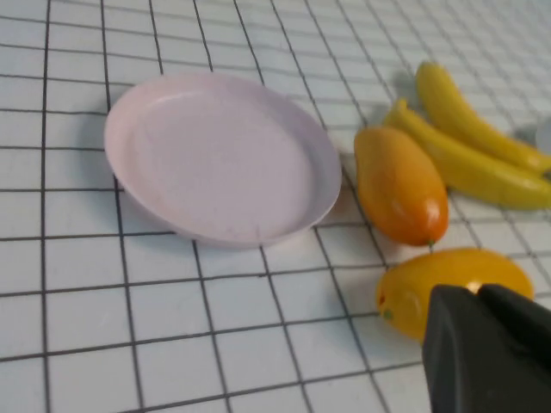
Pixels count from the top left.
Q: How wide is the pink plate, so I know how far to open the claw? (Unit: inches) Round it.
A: 7 in
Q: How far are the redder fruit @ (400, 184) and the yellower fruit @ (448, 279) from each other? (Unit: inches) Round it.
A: 3 in
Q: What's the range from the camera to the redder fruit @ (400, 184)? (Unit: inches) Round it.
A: 14 in
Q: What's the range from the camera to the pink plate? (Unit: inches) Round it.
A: 16 in
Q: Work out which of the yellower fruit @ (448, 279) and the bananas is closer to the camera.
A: The yellower fruit
